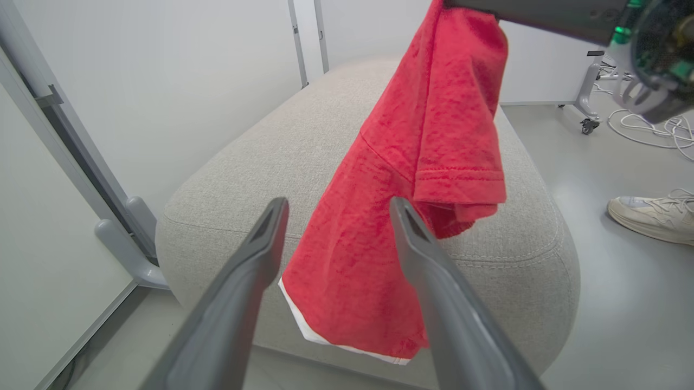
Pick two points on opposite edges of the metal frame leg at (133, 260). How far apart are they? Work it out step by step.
True size ≈ 19.6 cm
Edge pixels: (98, 222), (159, 288)
Size in pixels = √((159 − 98)² + (288 − 222)²) = 90 px
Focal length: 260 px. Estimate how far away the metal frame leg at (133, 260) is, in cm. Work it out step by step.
Distance = focal length × true size / size in pixels = 260 × 19.6 / 90 = 56.6 cm
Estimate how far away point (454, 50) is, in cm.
13.6
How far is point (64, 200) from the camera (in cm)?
46.3
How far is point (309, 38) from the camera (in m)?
1.322
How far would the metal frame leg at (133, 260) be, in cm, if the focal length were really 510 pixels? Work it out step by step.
Distance = focal length × true size / size in pixels = 510 × 19.6 / 90 = 111.1 cm
